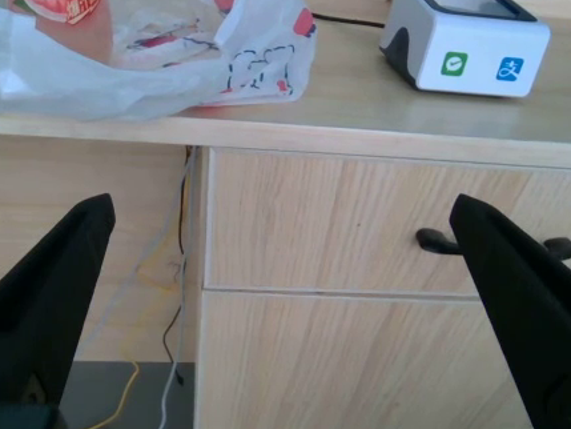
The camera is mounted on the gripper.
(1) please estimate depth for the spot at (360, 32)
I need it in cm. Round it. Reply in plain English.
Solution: The distance between the camera and the spot at (360, 32) comes out to 51 cm.
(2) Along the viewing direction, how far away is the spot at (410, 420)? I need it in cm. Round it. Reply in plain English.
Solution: The camera depth at the spot at (410, 420) is 52 cm.
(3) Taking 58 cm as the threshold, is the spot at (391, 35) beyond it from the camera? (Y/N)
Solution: N
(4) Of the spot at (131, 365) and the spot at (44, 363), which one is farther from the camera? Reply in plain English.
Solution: When the spot at (44, 363) and the spot at (131, 365) are compared by camera distance, the farther is the spot at (131, 365).
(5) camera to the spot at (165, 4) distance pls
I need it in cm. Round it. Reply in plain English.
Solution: From the viewpoint of this photo, the spot at (165, 4) is 42 cm away.
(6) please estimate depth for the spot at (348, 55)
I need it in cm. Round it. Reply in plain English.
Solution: The spot at (348, 55) is at a depth of 43 cm.
